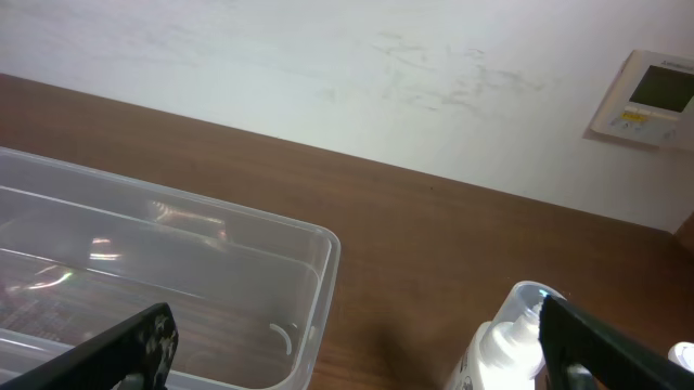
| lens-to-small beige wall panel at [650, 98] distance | 52.9 cm. |
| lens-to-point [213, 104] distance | 62.0 cm. |
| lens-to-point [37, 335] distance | 24.9 cm. |
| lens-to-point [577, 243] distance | 52.7 cm. |
